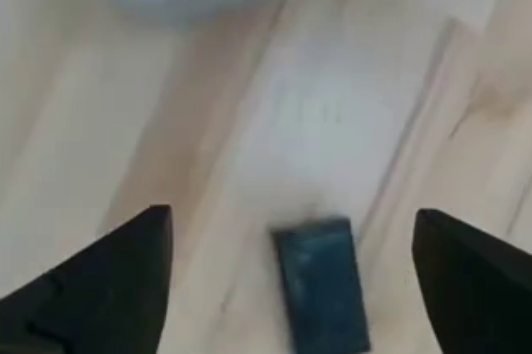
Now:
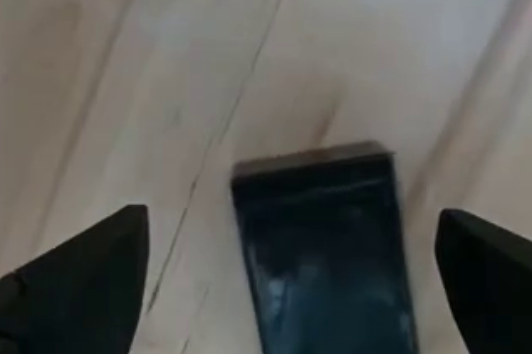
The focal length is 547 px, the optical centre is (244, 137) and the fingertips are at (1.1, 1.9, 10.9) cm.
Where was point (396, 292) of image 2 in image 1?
[355, 286]
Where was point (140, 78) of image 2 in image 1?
[223, 185]
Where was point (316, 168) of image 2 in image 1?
[311, 226]
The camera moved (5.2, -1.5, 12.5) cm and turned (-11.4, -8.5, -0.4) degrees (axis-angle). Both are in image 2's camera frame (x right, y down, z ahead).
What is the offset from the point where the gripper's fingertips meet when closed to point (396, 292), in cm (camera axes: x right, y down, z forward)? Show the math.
Match in image 1: (355, 286)
Lens distortion: small
With the camera's turn undone = (355, 286) rotated by (11.4, 8.5, 0.4) degrees = (437, 178)
Parallax in y = 178 - 292 = -114 px
Pixels from centre = 178 - 137 = 41 px
Depth = (focal length · move down - pixels from centre · move ahead) / parallax = (547 · (-1.5) - 41 · 12.5) / (-114) = (-820.5 - 512.5) / (-114) = -1333 / (-114) = 11.7 cm
Right of the camera = (x - centre x) · depth / focal length = (396 - 244) · 11.7 / 547 = 3.3 cm
Down from the camera = (y - centre y) · depth / focal length = (292 - 137) · 11.7 / 547 = 3.3 cm
From the fingertips = (right, down, depth) - fingertips = (3.3, 3.3, 11.7) - (1.1, 1.9, 10.9) = (2.2, 1.4, 0.8) cm
Between the fingers? maybe
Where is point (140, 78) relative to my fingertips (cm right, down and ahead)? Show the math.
Match in image 1: (223, 185)
Lens distortion: small
With the camera's turn undone = (223, 185) rotated by (11.4, 8.5, 0.4) degrees = (305, 76)
Parallax in x = 305 - 140 = 165 px
Pixels from centre = 305 - 244 = 61 px
Depth = (focal length · move right - pixels from centre · move ahead) / parallax = (547 · 5.2 - 61 · 12.5) / 165 = (2844.4 - 762.5) / 165 = 2081.9 / 165 = 12.6 cm
Right of the camera = (x - centre x) · depth / focal length = (140 - 244) · 12.6 / 547 = -2.4 cm
Down from the camera = (y - centre y) · depth / focal length = (78 - 137) · 12.6 / 547 = -1.4 cm
From the fingertips = (right, down, depth) - fingertips = (-2.4, -1.4, 12.6) - (1.1, 1.9, 10.9) = (-3.5, -3.3, 1.7) cm
Between the fingers? no
